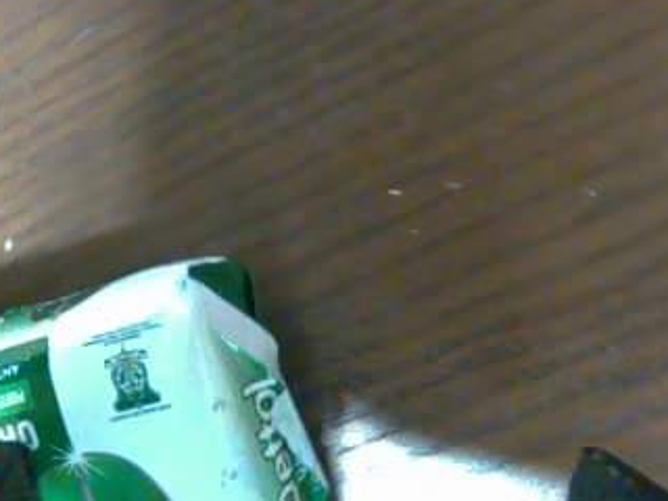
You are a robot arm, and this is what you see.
Which lies at a shorter distance from the camera: the point at (34, 199) or the point at (111, 374)? Reply in plain English.
Comparing the point at (34, 199) with the point at (111, 374), the nearer to the camera is the point at (111, 374).
How far does the point at (472, 420) sit from the point at (107, 368)? Reply in plain English.
The point at (107, 368) and the point at (472, 420) are 58 mm apart.
Who's closer to the camera, the point at (80, 32) or the point at (107, 368)? Reply in plain English.
When the point at (80, 32) and the point at (107, 368) are compared by distance to the camera, the closer is the point at (107, 368).
How far does the camera sit from the point at (472, 420)? Reply in plain English.
Along the camera's viewing axis, the point at (472, 420) is 111 mm out.
Give the depth of the point at (504, 449) relative to the camera. Reply in plain English.
Measured from the camera, the point at (504, 449) is 111 mm away.
The point at (426, 188) is how far from the camera? Reply in plain English.
From the lens, the point at (426, 188) is about 108 mm away.
For the log: distance between the point at (80, 32) and the point at (426, 188)? Reply in plain English.
Measured in 3D, the distance from the point at (80, 32) to the point at (426, 188) is 64 mm.
